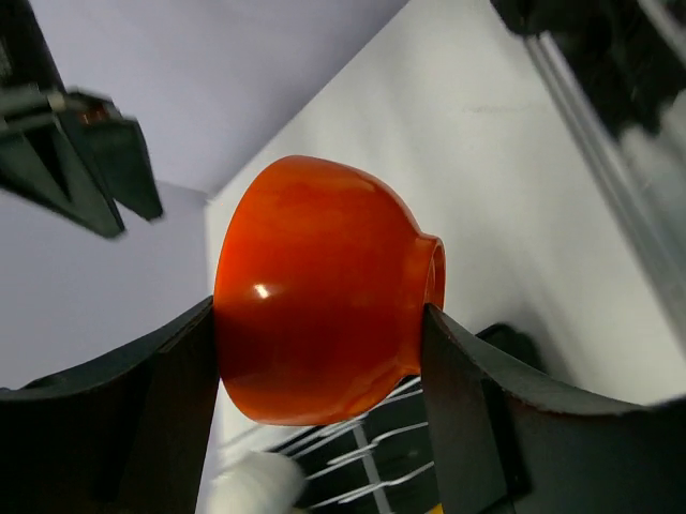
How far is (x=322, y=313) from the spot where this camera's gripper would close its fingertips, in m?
0.021

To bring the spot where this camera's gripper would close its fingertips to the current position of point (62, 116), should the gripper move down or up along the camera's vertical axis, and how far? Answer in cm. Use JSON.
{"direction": "up", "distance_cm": 10.0}

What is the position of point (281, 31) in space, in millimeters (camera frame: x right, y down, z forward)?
(-93, -352, 642)

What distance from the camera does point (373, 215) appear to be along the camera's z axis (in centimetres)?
13.9

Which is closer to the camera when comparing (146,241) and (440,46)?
(440,46)

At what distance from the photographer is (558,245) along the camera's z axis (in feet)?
1.283

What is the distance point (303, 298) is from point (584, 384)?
13.05 inches

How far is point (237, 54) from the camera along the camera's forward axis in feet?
2.179

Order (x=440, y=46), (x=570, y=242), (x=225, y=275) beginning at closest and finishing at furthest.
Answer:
(x=225, y=275)
(x=570, y=242)
(x=440, y=46)

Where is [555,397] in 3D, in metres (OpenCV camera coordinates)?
(0.034, 0.022, 0.067)

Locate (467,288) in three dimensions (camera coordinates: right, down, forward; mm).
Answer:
(136, 31, 451)

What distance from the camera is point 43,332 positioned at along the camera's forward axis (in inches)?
24.82

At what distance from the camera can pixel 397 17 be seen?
601 mm

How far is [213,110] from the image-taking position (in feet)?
2.489

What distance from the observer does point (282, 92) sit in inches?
29.58

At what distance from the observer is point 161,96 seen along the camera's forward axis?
0.708 meters

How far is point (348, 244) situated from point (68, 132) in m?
0.204

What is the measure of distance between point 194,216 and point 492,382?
0.924 metres

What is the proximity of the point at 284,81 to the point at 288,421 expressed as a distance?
0.696 metres

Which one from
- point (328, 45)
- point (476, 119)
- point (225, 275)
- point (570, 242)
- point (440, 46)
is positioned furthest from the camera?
point (328, 45)

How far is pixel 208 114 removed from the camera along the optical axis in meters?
0.764

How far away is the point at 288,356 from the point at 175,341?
0.039 meters

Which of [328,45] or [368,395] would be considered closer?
[368,395]

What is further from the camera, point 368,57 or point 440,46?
point 368,57

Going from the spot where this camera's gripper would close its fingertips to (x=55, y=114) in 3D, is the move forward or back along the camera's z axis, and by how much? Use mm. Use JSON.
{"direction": "forward", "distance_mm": 86}

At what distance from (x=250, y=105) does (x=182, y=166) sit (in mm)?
218

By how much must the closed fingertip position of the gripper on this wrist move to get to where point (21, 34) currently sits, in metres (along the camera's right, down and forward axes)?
(-0.196, -0.160, 0.114)
